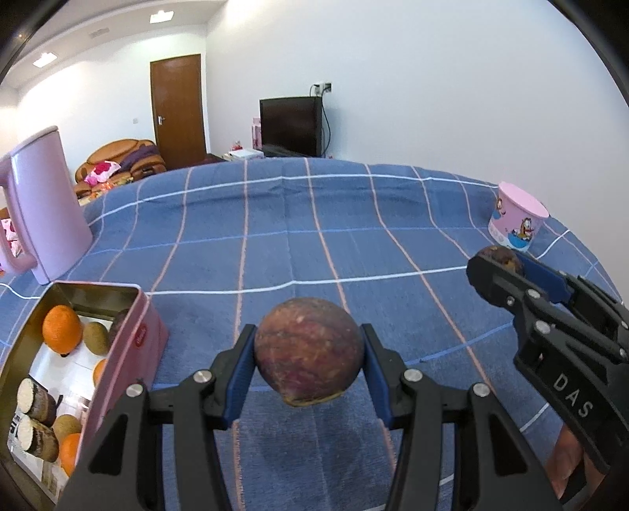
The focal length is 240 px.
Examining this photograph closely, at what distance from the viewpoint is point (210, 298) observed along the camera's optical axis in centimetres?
19.9

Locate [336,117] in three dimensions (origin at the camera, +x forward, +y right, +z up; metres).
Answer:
(1.353, 0.191, 0.999)

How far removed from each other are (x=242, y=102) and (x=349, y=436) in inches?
118.65

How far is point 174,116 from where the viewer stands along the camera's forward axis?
2914 millimetres

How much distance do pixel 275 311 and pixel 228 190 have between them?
0.26 m

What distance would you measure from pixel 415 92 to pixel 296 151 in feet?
3.12

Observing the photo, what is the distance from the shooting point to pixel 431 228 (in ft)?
1.02

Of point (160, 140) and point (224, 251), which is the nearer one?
point (224, 251)

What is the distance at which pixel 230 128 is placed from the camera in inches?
106.38

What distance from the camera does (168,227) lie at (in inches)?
11.24

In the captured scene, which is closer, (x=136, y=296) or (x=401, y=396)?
(x=401, y=396)

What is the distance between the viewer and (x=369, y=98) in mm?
1101

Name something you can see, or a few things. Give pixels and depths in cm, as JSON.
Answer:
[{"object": "blue checked cloth", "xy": [315, 251], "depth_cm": 25.5}, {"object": "reddish-purple passion fruit", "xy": [308, 349], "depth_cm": 8.5}, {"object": "pink open tin", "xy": [130, 353], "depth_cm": 11.3}]

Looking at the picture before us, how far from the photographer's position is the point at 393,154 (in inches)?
45.73

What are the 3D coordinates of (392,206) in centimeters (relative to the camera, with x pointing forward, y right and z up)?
(32.2, 12.1, 9.0)

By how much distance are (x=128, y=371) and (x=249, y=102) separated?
278.4cm

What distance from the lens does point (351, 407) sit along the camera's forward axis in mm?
129

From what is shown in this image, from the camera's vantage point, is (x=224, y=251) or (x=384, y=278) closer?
(x=384, y=278)
